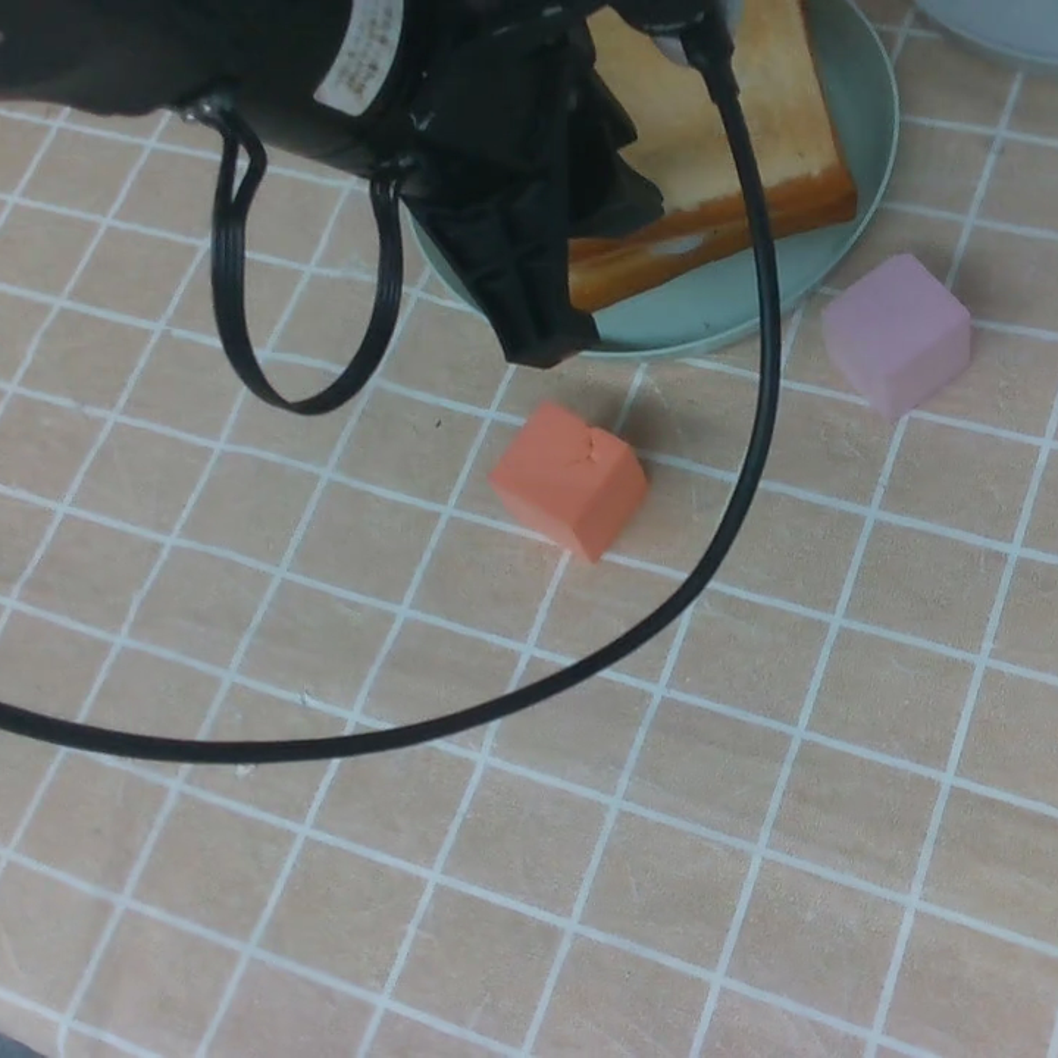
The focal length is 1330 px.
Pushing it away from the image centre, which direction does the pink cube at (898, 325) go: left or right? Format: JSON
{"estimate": "right"}

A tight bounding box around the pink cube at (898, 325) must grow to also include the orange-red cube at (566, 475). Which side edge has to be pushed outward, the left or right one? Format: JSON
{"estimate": "left"}

